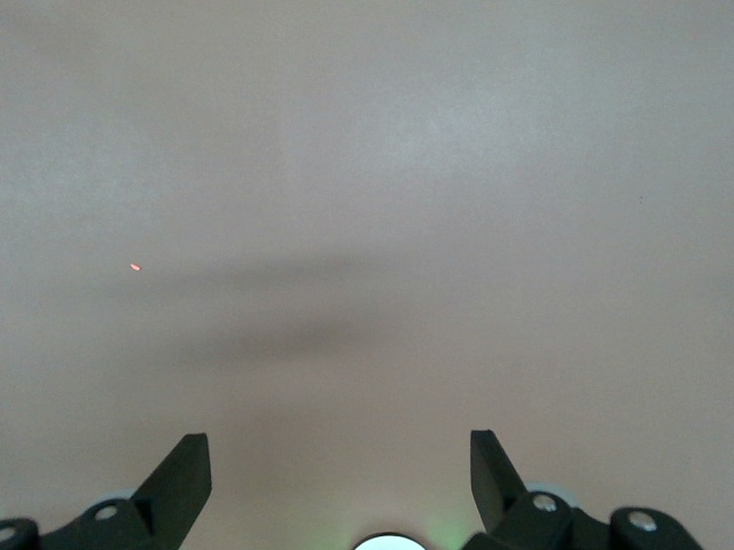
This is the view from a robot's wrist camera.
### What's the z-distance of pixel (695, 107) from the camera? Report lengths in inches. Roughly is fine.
About 22 inches.

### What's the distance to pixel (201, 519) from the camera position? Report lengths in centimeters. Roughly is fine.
It's about 71 centimeters away.

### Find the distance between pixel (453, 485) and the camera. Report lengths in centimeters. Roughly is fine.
The depth is 68 centimeters.

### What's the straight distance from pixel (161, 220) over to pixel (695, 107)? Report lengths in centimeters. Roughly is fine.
Straight line: 73 centimeters.

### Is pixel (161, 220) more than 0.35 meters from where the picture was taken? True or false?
true

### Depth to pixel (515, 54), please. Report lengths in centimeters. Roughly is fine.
The depth is 56 centimeters.

